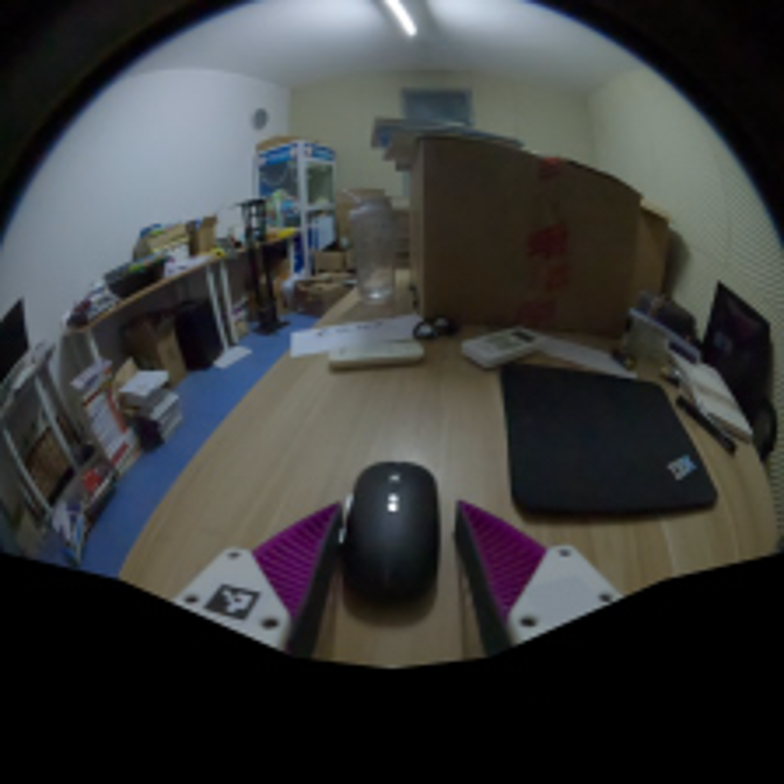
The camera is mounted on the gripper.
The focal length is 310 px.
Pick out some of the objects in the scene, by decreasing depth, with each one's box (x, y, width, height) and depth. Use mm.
1. large cardboard box: [312, 245, 42, 28]; 2950 mm
2. large cardboard box: [294, 273, 56, 42]; 2563 mm
3. large cardboard box: [186, 217, 31, 39]; 1807 mm
4. large cardboard box: [122, 315, 64, 73]; 1482 mm
5. book stack: [119, 371, 63, 77]; 1192 mm
6. clear plastic bottle: [350, 200, 46, 104]; 490 mm
7. white paper sheet: [290, 315, 130, 42]; 459 mm
8. white paper sheet: [536, 332, 101, 46]; 399 mm
9. large cardboard box: [410, 136, 248, 200]; 395 mm
10. white power strip: [329, 340, 95, 28]; 378 mm
11. white calculator: [462, 329, 80, 39]; 377 mm
12. black laptop: [500, 364, 218, 150]; 240 mm
13. black computer mouse: [343, 462, 98, 140]; 152 mm

